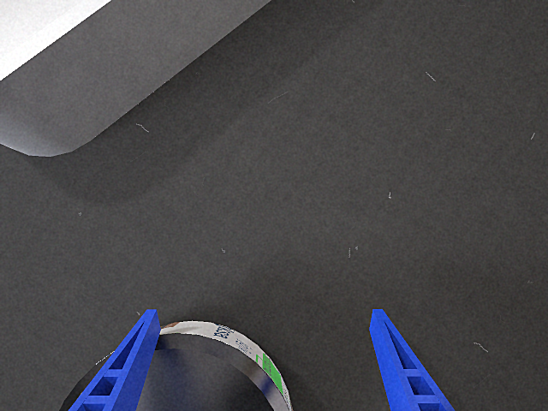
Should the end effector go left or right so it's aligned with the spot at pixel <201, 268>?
To line up with the spot at pixel <201, 268>, the gripper must shift left.
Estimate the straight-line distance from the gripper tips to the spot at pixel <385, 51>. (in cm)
Distance from the fingertips to the spot at pixel <385, 51>: 14.0 centimeters.
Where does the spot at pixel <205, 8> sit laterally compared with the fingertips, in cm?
The left-right offset of the spot at pixel <205, 8> with respect to the end effector is 2.5 centimeters left.
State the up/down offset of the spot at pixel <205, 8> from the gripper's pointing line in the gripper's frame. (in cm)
To bring the jaws onto the spot at pixel <205, 8> vertically in the wrist view, the gripper should travel 9.3 centimeters up.
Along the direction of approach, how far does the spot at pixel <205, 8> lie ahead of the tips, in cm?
For the fingertips to be even with the spot at pixel <205, 8>, the arm must advance 8.4 centimeters.
